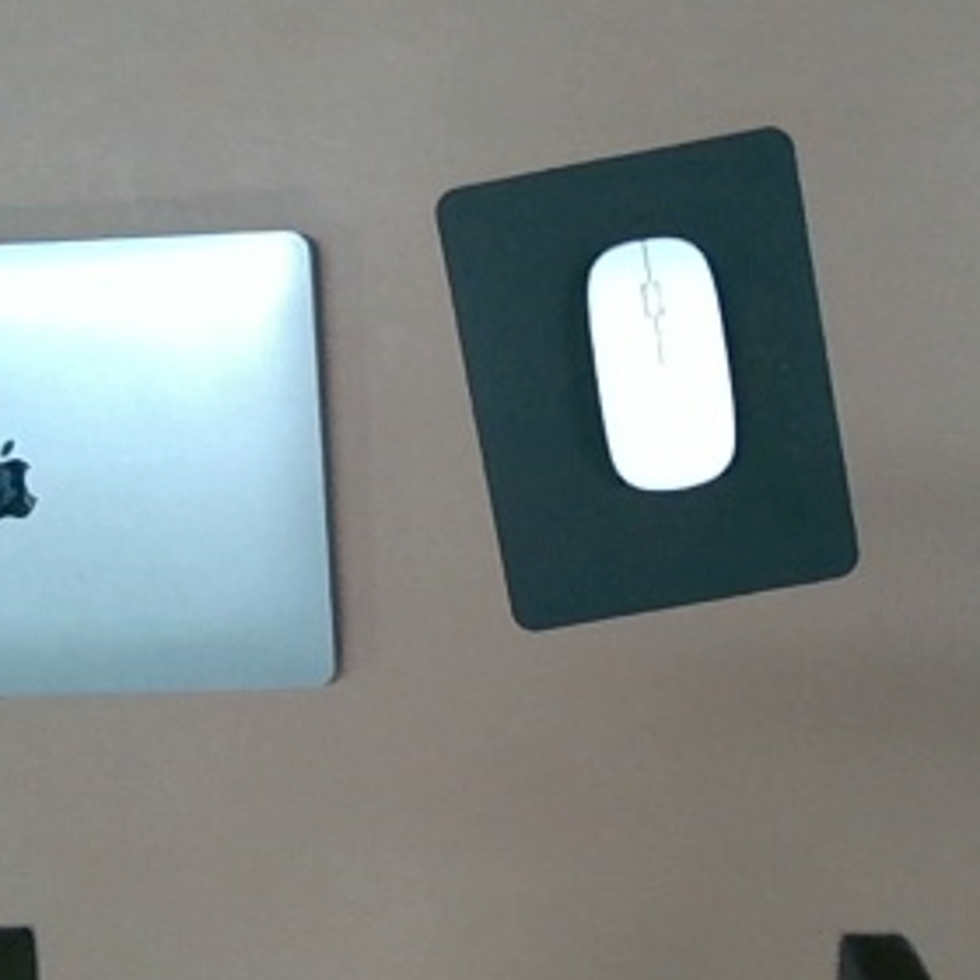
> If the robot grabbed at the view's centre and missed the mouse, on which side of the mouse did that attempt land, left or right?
left
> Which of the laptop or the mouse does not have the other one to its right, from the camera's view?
the mouse
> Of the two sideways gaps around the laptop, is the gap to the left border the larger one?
no
